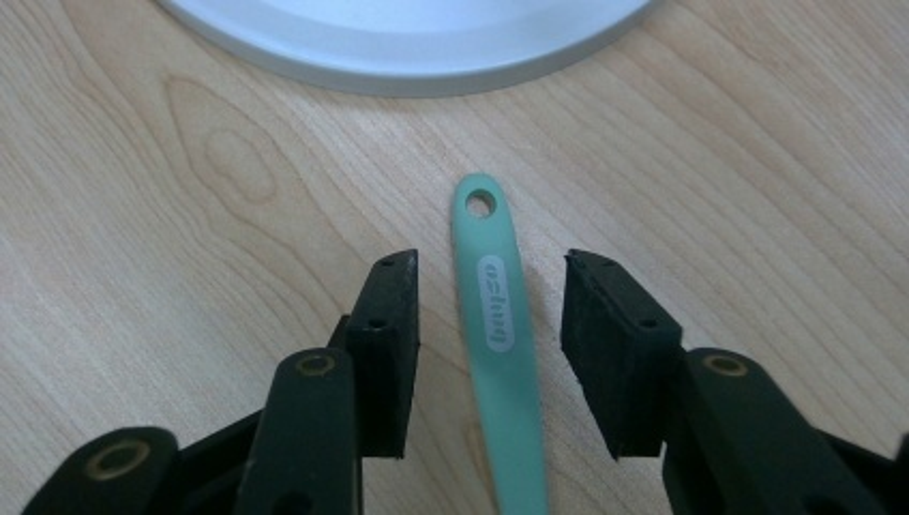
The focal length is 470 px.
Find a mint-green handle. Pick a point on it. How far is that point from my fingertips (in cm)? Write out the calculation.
Where the fingertips would meet: at (490, 284), depth: about 11.2 cm
Mint-green handle: at (487, 258), depth: about 12.2 cm
Forward = object depth - fingertip depth = 12.2 - 11.2 = 1.0 cm
Right of the fingertips: about 0.0 cm
Down from the fingertips: about -0.6 cm
Straight-line distance = sqrt(forward^2 + right^2 + down^2) = sqrt(1.0^2 + 0.0^2 + (-0.6)^2) = 1.2 cm
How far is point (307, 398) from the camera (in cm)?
6.3
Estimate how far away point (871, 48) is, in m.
0.137
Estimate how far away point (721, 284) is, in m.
0.130
